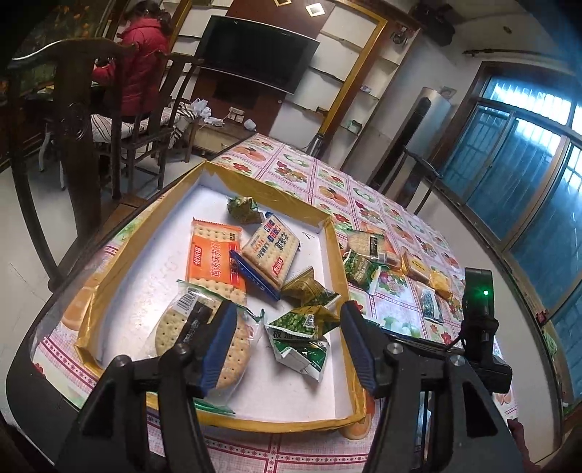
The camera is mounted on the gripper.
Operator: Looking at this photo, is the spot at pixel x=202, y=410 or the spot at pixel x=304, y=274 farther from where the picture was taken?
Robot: The spot at pixel x=304, y=274
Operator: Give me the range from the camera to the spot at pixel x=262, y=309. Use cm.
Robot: 20.4 centimeters
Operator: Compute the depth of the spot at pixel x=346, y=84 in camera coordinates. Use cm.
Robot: 176.8 centimeters
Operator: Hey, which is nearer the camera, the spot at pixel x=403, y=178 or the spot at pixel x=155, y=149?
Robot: The spot at pixel x=155, y=149
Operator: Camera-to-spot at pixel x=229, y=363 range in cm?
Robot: 14.0 centimeters
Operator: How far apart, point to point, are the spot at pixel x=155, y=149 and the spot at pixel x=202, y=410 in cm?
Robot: 146.8 centimeters
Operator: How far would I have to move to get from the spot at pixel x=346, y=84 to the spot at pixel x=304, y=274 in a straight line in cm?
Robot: 231.0 centimeters
